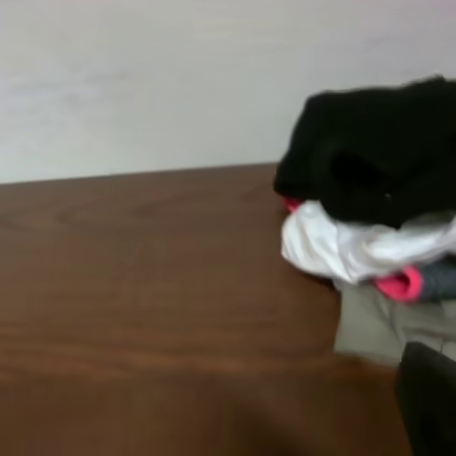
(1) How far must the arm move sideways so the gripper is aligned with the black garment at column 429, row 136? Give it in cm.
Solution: Right by 16.9 centimetres.
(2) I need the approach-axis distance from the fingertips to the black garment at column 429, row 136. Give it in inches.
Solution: 8.9 inches.
